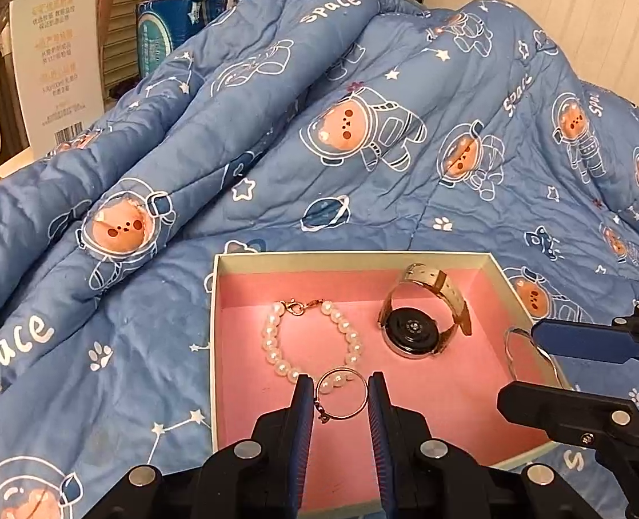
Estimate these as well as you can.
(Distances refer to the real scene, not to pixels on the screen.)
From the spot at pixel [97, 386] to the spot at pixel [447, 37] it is 0.41 m.
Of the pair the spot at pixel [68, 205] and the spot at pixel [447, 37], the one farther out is the spot at pixel [447, 37].
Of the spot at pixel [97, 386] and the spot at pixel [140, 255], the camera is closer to the spot at pixel [97, 386].
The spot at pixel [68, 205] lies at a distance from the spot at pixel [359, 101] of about 0.25 m.
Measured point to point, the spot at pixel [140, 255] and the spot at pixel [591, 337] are 0.28 m apart.
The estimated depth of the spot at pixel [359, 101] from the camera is 0.29 m.
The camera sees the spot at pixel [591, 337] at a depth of 0.13 m.
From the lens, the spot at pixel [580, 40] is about 0.81 m away.
